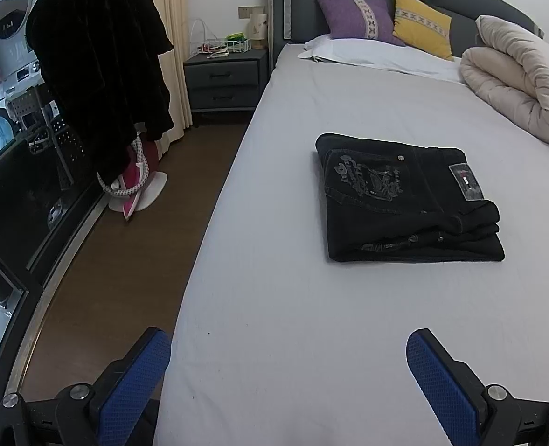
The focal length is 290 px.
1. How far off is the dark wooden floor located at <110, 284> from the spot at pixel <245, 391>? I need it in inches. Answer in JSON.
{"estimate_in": 42.9}
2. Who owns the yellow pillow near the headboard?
I can't tell who owns the yellow pillow from the photo.
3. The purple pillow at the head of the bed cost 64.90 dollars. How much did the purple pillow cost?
The purple pillow cost 64.90 dollars.
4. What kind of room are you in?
A bedroom.
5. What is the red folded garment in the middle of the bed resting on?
The folded garment is black, on a white sheet.
